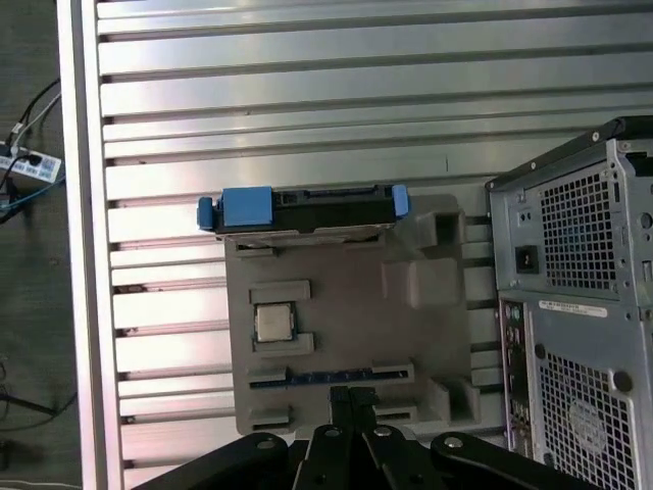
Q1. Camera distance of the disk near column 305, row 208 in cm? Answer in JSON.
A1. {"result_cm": 22.4}

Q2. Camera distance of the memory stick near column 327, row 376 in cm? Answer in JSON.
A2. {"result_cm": 35.8}

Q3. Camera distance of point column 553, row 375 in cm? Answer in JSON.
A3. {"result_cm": 29.0}

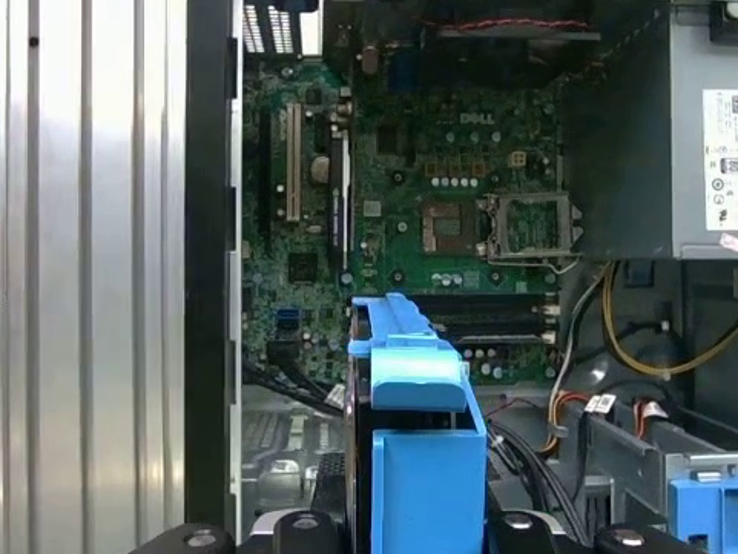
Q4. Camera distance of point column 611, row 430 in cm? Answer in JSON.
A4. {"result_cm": 37.9}

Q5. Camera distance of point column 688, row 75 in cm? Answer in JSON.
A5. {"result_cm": 33.0}

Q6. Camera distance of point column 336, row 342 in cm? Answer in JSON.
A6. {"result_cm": 45.3}

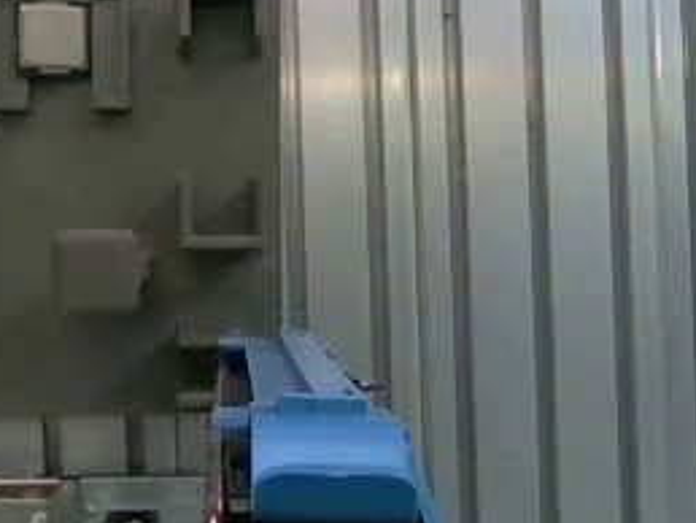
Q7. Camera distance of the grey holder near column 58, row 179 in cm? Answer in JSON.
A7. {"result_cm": 49.5}

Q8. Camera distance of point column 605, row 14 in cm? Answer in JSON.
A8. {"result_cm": 54.2}

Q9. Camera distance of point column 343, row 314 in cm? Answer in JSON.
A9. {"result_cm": 52.1}

